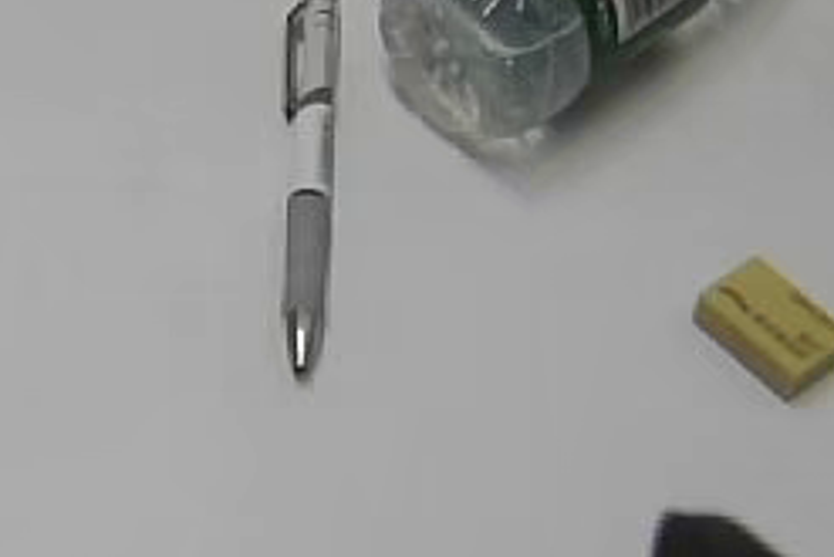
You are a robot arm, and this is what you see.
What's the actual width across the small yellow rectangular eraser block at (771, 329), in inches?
approximately 1 in

